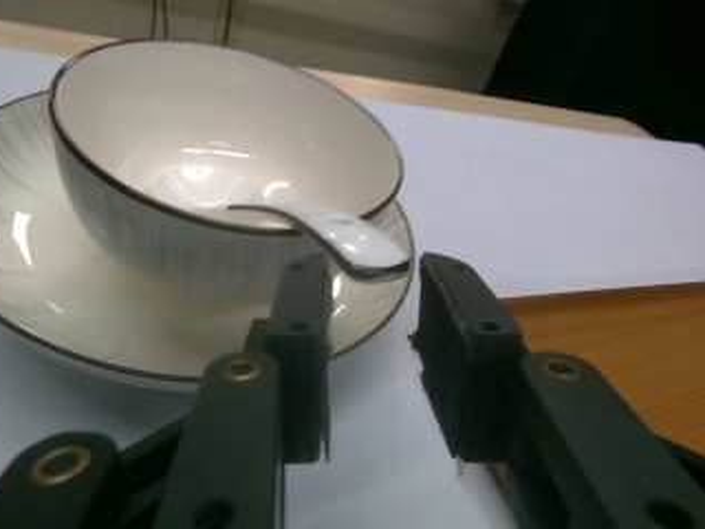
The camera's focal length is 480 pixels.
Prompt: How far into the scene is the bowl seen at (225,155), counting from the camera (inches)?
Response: 8.0 in

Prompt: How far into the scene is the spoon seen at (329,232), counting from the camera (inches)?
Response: 3.7 in

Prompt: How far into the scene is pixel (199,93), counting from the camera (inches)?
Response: 7.5 in

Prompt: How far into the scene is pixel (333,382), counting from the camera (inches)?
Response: 7.2 in

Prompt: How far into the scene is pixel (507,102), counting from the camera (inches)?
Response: 22.9 in

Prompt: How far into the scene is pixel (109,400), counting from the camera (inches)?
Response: 5.8 in

